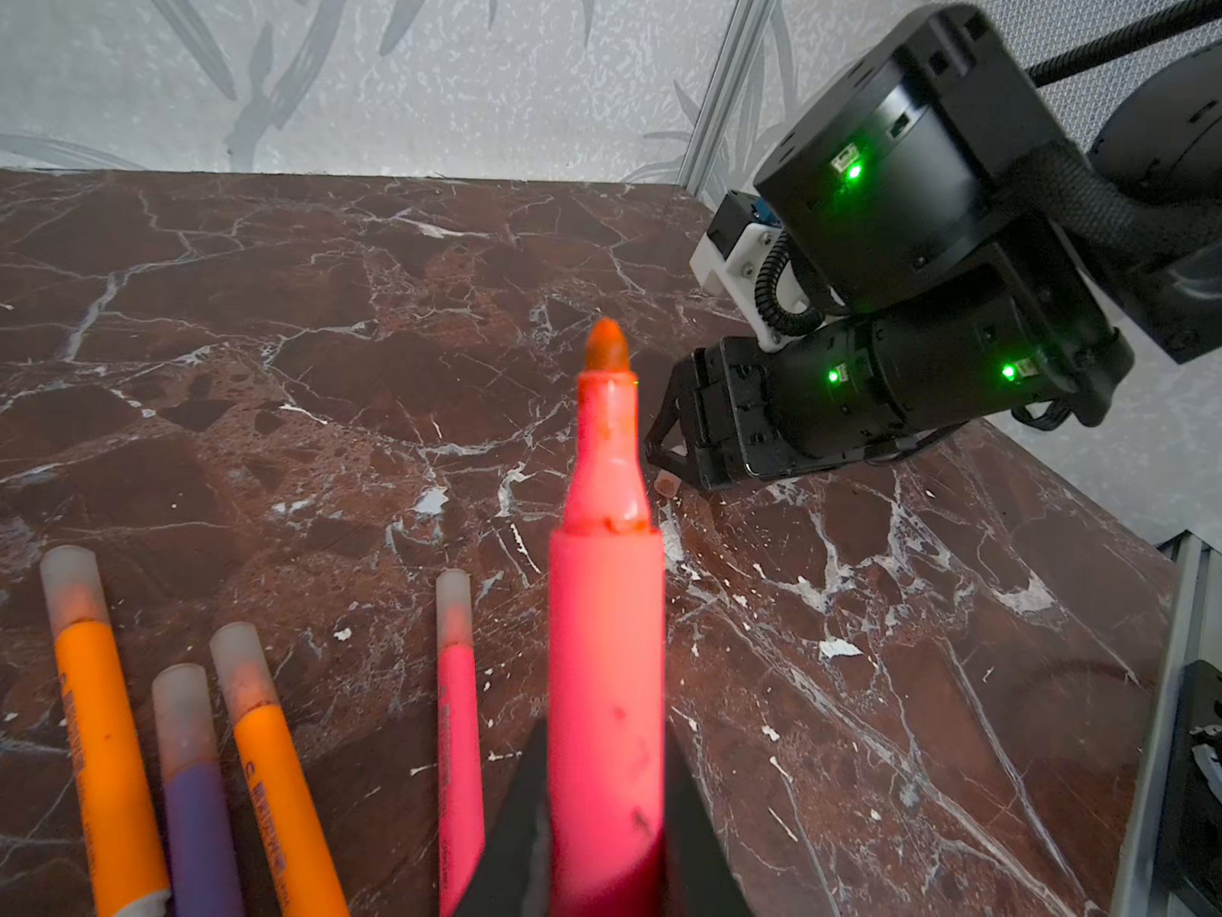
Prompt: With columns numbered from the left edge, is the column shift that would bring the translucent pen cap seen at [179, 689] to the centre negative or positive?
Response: positive

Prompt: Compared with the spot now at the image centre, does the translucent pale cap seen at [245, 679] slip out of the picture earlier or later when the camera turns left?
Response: later

